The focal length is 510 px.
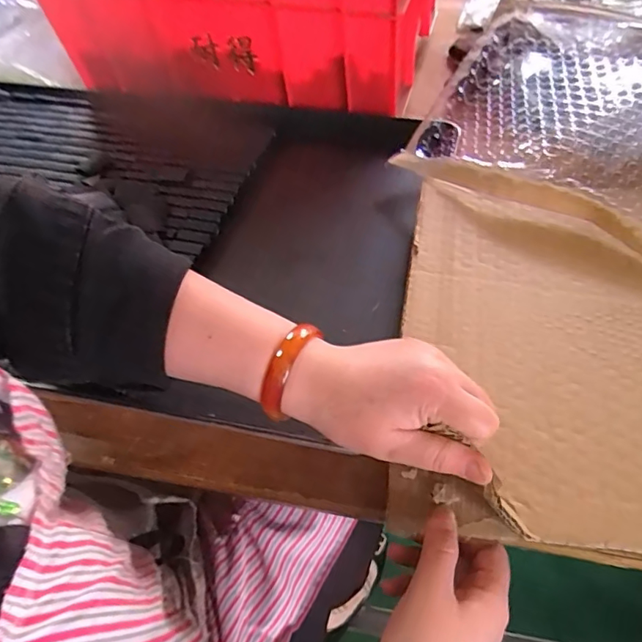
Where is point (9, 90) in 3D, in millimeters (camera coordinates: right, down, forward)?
(-375, -278, 722)

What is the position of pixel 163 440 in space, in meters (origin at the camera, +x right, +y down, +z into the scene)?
(-0.116, 0.093, 0.400)

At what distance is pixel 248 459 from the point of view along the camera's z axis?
380 millimetres

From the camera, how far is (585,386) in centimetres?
32.9

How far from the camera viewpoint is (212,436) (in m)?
0.399

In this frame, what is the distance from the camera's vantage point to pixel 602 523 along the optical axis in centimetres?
27.0

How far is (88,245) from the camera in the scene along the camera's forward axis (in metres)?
0.312

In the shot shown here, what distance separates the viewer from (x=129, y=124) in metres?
0.650

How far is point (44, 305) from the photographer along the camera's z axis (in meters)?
0.313

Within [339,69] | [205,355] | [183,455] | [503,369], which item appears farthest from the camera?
[339,69]

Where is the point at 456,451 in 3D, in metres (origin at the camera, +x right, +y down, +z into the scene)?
(0.076, 0.072, 0.269)

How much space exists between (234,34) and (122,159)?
0.585ft

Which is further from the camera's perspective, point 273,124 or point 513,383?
point 273,124

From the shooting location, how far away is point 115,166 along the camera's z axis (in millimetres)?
593

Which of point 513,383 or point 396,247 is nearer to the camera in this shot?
point 513,383

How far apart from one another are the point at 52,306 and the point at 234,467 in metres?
0.157

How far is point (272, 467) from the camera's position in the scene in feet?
1.217

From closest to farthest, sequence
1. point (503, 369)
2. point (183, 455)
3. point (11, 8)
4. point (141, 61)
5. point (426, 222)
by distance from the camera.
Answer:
point (503, 369), point (183, 455), point (426, 222), point (141, 61), point (11, 8)

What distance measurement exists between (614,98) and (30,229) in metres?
0.465

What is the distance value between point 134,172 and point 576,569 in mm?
1001

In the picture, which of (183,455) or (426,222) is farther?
(426,222)

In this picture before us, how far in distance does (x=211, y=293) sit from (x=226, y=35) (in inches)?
15.44

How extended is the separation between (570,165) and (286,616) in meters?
0.459
